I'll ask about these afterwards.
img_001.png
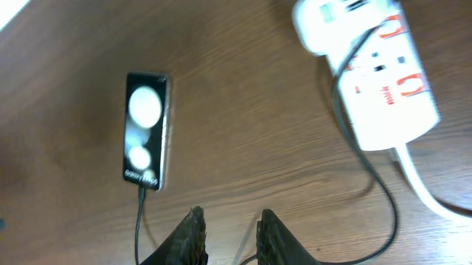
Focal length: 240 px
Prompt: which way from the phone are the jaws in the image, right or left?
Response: Right

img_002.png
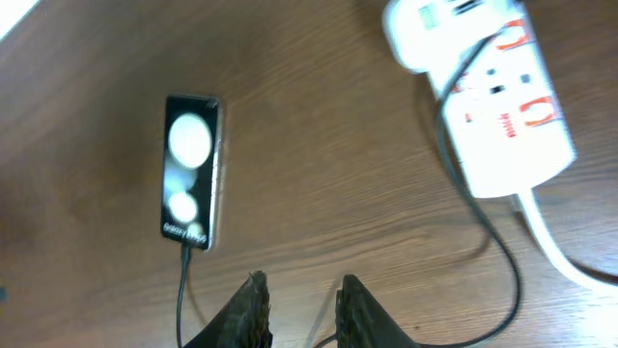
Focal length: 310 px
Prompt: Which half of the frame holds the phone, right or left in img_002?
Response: Left

